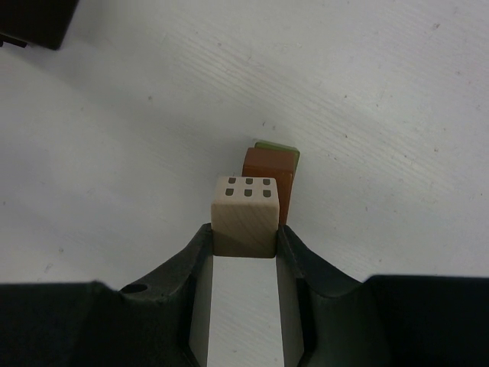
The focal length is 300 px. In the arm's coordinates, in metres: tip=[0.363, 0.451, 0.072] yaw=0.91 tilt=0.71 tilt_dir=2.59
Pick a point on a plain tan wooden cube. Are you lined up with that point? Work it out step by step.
Plain tan wooden cube: at (245, 209)
Going straight down, the gripper lands at: (247, 224)
Error right in the picture ≈ 0.001 m
Error up in the picture ≈ 0.011 m
Picture right, in the arm's axes = (cos(yaw), sin(yaw)) = (cos(0.91), sin(0.91)) = (0.614, 0.790)
Picture up, in the arm's axes = (-sin(yaw), cos(yaw)) = (-0.790, 0.614)
Move = error right × picture right + error up × picture up = 0.001 × (0.614, 0.790) + 0.011 × (-0.790, 0.614) = (-0.008, 0.008) m
New position = tip + move = (0.363, 0.451) + (-0.008, 0.008) = (0.355, 0.459) m
Distance to move = √((-0.008)² + 0.008²) = 0.011 m
Lined up (within 0.02 m)? 0.011 < 0.02, so yes
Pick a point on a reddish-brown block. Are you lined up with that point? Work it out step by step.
Reddish-brown block: at (276, 164)
Going straight down, the gripper lands at: (247, 224)
Error right in the picture ≈ 0.013 m
Error up in the picture ≈ 0.025 m
Picture right, in the arm's axes = (cos(yaw), sin(yaw)) = (cos(0.91), sin(0.91)) = (0.614, 0.790)
Picture up, in the arm's axes = (-sin(yaw), cos(yaw)) = (-0.790, 0.614)
Move = error right × picture right + error up × picture up = 0.013 × (0.614, 0.790) + 0.025 × (-0.790, 0.614) = (-0.012, 0.026) m
New position = tip + move = (0.363, 0.451) + (-0.012, 0.026) = (0.351, 0.477) m
Distance to move = √((-0.012)² + 0.026²) = 0.029 m
Lined up (within 0.02 m)? 0.029 ≥ 0.02, so no
